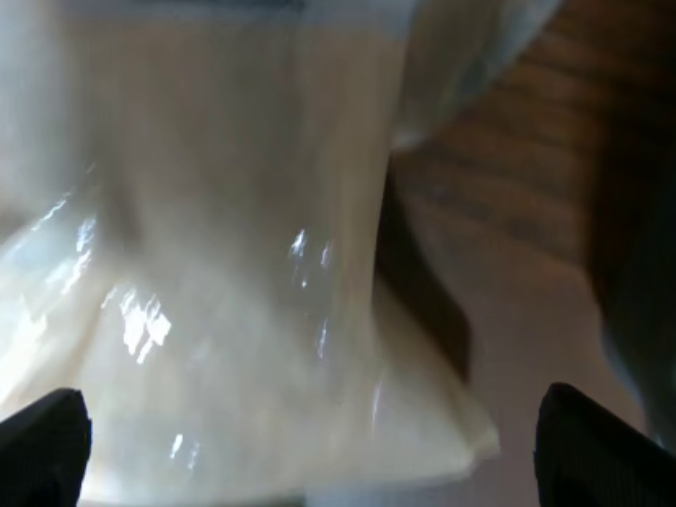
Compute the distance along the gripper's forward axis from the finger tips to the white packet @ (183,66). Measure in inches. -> 1.2 in
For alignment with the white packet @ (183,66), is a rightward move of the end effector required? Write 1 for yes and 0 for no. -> 0
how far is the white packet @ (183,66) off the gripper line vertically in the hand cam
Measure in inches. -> up 2.2 in
